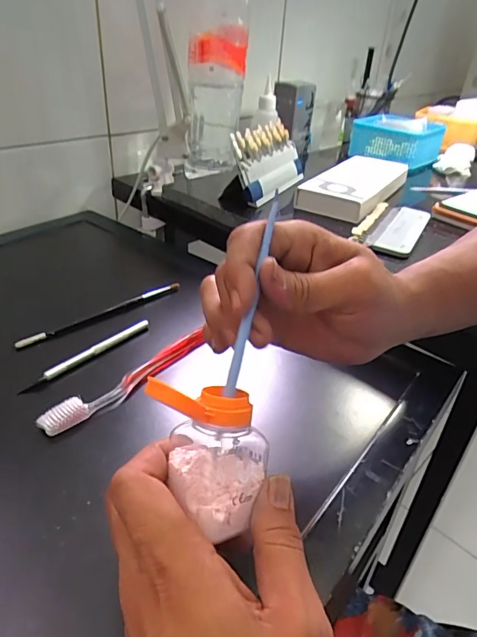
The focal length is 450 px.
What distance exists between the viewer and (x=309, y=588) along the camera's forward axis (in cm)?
19.3

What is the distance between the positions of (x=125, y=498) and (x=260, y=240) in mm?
149

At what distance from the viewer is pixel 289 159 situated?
0.667 metres

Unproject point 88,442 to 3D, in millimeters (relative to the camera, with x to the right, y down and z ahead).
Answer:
(-117, 96, 348)

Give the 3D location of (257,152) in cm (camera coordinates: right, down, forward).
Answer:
(2.5, -21.9, 59.1)

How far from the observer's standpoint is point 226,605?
0.579 feet

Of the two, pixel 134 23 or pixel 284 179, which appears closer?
pixel 134 23

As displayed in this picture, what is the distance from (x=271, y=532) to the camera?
0.209 metres

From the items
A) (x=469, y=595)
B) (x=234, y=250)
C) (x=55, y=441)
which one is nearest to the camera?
(x=234, y=250)

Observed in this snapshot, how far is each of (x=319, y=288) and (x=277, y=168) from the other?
1.397 feet

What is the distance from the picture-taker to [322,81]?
40.96 inches

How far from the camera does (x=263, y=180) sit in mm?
599

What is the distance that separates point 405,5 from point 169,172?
2.681 feet

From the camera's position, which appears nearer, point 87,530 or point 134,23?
point 87,530

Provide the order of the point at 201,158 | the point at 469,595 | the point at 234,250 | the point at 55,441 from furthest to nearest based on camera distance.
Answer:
the point at 469,595 → the point at 201,158 → the point at 55,441 → the point at 234,250

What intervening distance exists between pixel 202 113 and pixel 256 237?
0.540 m

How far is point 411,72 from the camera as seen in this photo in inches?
43.14

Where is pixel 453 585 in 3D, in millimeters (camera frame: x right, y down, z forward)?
(523, 649, 1089)

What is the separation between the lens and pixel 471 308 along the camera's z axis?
0.347m

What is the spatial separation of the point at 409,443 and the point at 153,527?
238 millimetres

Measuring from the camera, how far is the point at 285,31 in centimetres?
81.9

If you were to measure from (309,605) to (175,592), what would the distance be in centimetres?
5.6

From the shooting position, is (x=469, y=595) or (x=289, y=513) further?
(x=469, y=595)
